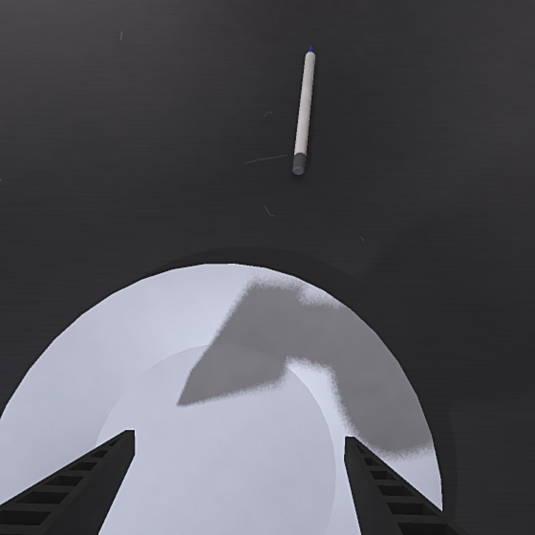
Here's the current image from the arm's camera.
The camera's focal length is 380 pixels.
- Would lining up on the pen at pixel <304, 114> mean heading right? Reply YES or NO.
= YES
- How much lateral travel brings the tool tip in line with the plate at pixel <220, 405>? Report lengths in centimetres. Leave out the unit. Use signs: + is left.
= +1.1
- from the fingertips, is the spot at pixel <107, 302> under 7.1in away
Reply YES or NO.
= YES
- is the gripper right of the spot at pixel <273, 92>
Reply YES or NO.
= NO
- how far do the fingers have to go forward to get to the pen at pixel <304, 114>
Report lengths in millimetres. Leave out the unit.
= 138
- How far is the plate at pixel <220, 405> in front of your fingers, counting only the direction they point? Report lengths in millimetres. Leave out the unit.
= 27
